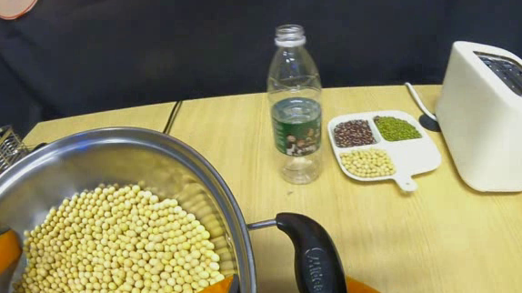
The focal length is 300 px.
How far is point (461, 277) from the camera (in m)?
0.272
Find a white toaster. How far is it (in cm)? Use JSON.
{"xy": [505, 113], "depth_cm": 24.6}
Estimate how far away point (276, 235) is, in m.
0.339
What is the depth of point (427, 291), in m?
0.270
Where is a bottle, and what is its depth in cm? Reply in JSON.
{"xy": [295, 78], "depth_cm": 28.6}
